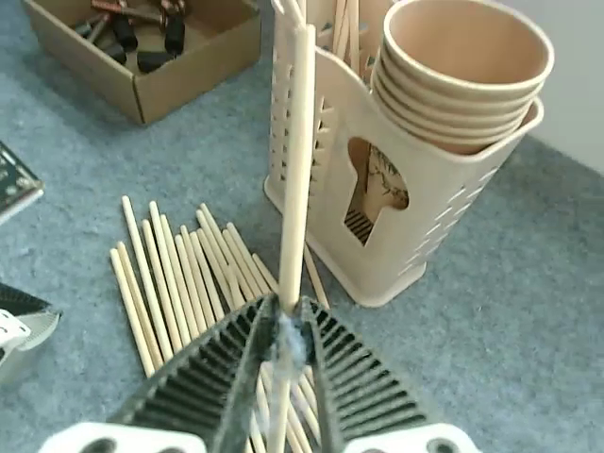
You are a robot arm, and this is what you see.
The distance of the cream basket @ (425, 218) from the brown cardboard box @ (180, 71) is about 26.0 centimetres.
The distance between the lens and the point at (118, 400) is 25.6 centimetres.
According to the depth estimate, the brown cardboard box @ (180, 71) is 36.8 centimetres from the camera.
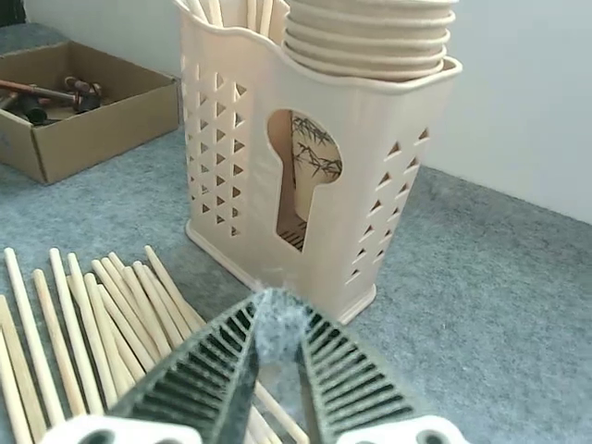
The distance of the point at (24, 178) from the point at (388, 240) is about 29.2 centimetres.
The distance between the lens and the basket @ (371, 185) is 19.2 centimetres.
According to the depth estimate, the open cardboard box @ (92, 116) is 33.8 centimetres from the camera.
